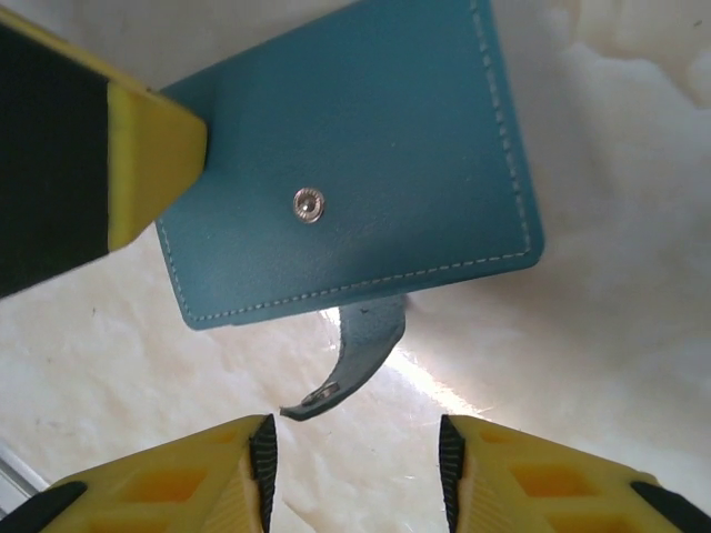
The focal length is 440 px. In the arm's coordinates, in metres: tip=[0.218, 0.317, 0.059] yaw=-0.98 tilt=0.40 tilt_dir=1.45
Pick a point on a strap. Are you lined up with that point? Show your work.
Strap: pixel (371, 324)
Where the gripper would land: (405, 351)
Offset right in the picture ≈ -0.010 m
Offset up in the picture ≈ 0.008 m
Picture right, in the arm's axes = (cos(yaw), sin(yaw)) = (cos(-0.98), sin(-0.98)) = (0.557, -0.830)
Picture up, in the arm's axes = (-sin(yaw), cos(yaw)) = (0.830, 0.557)
Move = offset right · picture right + offset up · picture up = -0.010 · (0.557, -0.830) + 0.008 · (0.830, 0.557) = (0.001, 0.013) m
Target = tip + move = (0.218, 0.317) + (0.001, 0.013) = (0.219, 0.330) m
Length of the move = √(0.001² + 0.013²) = 0.013 m
Lined up (within 0.02 m)? 0.013 < 0.02, so yes
